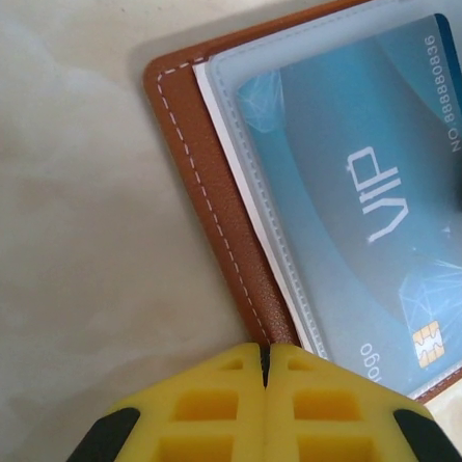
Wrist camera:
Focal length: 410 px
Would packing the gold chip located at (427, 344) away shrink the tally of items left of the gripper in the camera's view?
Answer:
no
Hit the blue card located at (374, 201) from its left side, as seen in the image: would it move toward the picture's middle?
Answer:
no
